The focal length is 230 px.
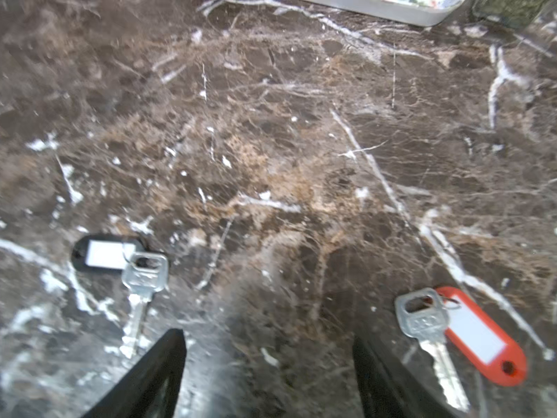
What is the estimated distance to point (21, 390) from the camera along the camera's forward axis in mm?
122

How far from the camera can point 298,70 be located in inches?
7.12

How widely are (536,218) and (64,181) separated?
303 mm

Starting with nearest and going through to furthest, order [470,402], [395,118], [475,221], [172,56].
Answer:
[470,402]
[475,221]
[395,118]
[172,56]

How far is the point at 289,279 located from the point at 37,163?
198 millimetres

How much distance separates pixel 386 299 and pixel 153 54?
0.795ft

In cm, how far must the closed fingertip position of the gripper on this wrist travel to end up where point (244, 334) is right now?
3.8

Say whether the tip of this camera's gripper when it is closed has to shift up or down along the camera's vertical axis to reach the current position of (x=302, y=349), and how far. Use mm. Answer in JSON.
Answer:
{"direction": "down", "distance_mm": 20}

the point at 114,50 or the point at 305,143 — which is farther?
the point at 114,50

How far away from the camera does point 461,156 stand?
6.13 inches

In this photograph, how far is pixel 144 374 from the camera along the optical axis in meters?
0.061

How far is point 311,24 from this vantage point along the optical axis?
7.67 inches

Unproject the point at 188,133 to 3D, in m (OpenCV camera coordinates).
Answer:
(-0.065, -0.051, 0.167)

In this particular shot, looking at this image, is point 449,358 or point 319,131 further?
point 319,131

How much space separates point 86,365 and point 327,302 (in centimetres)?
13.7

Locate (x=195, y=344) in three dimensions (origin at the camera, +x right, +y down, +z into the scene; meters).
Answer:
(-0.030, 0.046, 0.083)

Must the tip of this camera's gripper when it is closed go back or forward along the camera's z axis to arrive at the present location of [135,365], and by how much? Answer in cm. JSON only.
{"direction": "back", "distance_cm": 3.2}

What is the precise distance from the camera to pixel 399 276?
0.135 metres

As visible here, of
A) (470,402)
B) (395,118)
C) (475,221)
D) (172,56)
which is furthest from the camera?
(172,56)

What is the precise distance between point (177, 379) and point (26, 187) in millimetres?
185

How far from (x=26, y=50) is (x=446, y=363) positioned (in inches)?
14.87

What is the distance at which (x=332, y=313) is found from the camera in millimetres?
130

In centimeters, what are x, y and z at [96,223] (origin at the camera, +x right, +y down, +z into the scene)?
(-12.0, 0.9, 14.8)

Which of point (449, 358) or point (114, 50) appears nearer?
point (449, 358)

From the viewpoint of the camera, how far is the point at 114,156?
16.3 cm

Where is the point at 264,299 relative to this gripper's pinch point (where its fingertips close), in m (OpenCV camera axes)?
(-0.005, -0.002, 0.038)

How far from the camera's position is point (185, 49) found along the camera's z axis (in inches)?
7.54
